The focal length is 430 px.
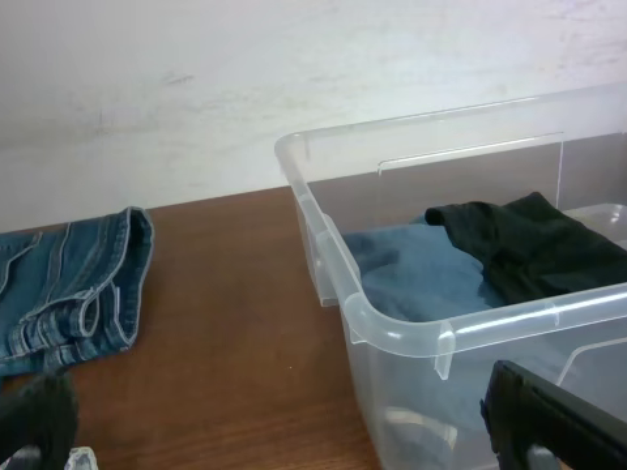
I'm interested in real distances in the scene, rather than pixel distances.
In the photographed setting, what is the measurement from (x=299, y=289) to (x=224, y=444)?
0.557ft

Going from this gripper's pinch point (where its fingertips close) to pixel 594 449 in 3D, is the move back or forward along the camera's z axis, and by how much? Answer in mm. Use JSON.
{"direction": "back", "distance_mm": 29}

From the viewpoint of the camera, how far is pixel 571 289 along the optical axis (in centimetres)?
30.6

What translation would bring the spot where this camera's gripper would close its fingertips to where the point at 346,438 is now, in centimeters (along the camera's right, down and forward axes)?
(2.8, 9.6, 17.7)

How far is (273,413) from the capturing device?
0.291m

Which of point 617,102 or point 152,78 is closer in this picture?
point 617,102

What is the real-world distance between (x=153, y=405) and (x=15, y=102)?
0.446 meters

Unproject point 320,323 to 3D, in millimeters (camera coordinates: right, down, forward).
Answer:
(6, 76, 369)

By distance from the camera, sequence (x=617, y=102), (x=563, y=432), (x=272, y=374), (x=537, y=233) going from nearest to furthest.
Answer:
1. (x=563, y=432)
2. (x=272, y=374)
3. (x=537, y=233)
4. (x=617, y=102)

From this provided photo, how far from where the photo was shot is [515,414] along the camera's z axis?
86 millimetres

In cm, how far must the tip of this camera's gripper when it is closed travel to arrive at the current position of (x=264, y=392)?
22.9

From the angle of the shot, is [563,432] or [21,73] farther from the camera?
[21,73]

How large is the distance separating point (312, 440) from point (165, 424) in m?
0.104

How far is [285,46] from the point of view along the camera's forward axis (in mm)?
548

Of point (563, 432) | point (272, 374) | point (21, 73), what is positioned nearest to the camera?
point (563, 432)

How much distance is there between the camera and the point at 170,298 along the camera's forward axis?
415 mm

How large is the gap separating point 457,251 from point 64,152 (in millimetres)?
512

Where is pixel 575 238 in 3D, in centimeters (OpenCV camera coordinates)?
(21.1, 0.3, 35.5)

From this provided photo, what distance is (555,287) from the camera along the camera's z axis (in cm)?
30.8

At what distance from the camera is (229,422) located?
0.941 ft

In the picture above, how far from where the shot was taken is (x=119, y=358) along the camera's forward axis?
34.5 cm

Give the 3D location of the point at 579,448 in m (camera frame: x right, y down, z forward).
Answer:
(0.042, 0.034, 0.070)

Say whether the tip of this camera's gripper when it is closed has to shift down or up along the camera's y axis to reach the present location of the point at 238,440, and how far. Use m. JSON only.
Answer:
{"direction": "down", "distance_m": 0.101}

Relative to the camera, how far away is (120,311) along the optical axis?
0.364 m

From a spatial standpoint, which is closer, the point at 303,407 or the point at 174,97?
the point at 303,407

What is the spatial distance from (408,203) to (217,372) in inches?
9.67

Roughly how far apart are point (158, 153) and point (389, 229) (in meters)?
0.359
